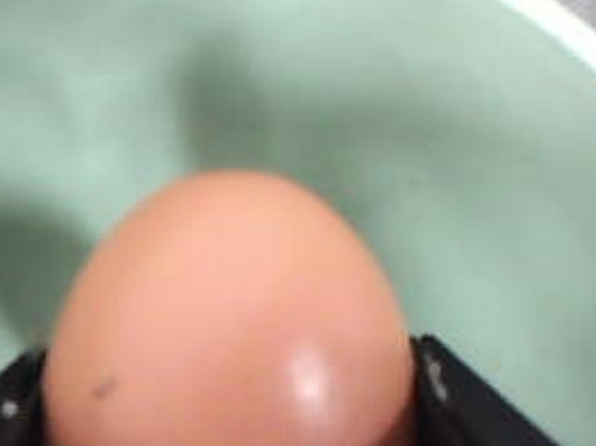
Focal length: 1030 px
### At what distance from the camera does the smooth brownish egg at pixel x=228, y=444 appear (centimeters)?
10.1 centimeters

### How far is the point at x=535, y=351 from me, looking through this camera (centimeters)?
14.4 centimeters

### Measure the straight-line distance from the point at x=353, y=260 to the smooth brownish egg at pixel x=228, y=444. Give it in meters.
0.025 meters

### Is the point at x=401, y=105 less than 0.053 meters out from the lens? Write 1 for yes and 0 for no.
0

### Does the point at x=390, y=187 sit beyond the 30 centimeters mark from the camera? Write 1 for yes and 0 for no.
0

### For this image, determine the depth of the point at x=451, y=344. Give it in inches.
6.3 inches

